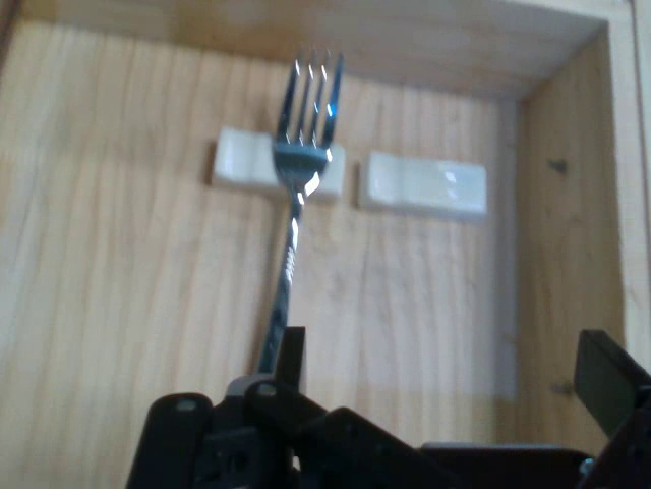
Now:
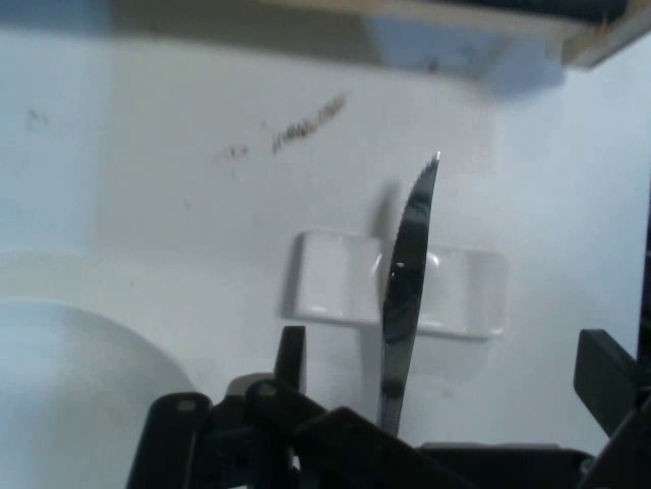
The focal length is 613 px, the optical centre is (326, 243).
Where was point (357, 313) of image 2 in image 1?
out of view
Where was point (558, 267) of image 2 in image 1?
out of view
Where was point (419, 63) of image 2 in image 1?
out of view
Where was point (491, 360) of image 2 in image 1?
out of view
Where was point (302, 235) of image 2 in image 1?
out of view
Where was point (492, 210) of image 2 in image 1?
out of view
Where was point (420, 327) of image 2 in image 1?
out of view
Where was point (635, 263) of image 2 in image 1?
out of view
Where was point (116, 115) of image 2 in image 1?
out of view
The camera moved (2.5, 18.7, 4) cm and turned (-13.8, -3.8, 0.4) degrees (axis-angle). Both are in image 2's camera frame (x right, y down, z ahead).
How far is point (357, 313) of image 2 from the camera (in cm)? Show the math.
Same point in image 1: out of view, so can't triangulate
Depth by eye ~ 27.6 cm
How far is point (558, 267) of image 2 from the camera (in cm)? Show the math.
Same point in image 1: out of view, so can't triangulate
Depth by eye ~ 30.4 cm
